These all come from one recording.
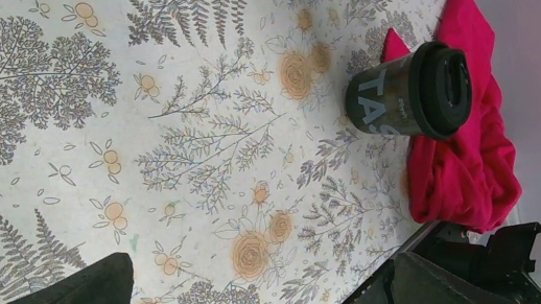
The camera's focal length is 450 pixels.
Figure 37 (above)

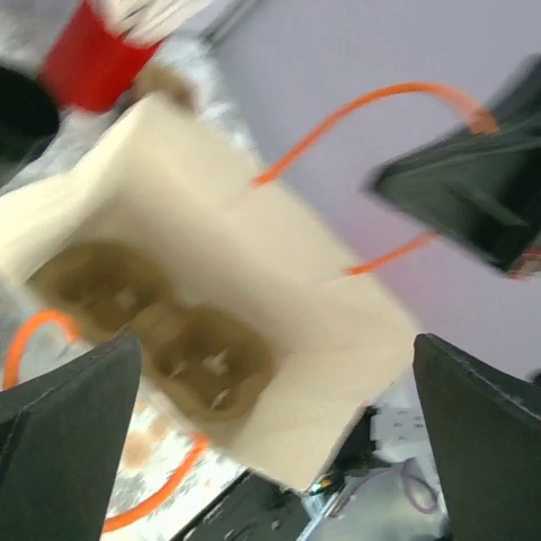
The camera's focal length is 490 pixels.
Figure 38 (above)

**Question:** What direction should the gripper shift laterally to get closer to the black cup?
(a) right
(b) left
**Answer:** (b) left

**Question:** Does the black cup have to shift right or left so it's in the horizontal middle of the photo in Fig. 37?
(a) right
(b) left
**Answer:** (b) left

